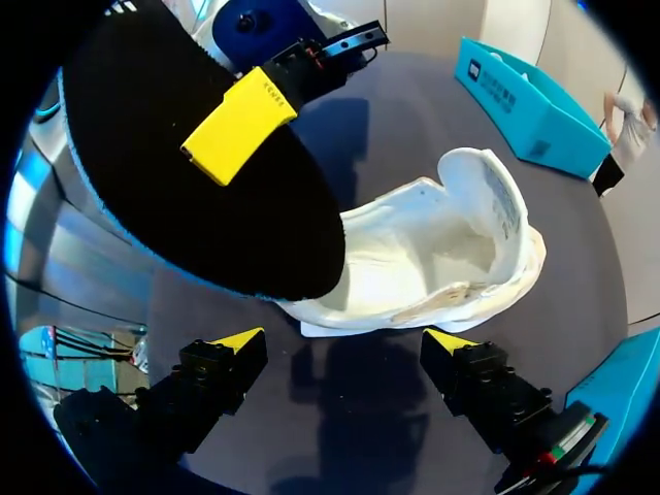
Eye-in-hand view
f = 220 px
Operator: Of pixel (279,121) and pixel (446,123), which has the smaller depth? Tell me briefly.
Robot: Looks like pixel (279,121).
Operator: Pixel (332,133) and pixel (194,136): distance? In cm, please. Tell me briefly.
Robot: 32.0 cm
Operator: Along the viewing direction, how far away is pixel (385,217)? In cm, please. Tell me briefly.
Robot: Looks like 15.9 cm.
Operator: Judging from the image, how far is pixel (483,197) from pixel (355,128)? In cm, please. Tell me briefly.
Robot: About 28.8 cm, straight-line.
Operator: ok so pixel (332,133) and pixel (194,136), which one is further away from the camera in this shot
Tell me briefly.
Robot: Pixel (332,133) is the more distant one.
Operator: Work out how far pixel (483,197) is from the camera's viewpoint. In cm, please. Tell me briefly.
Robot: Its depth is about 10.2 cm.
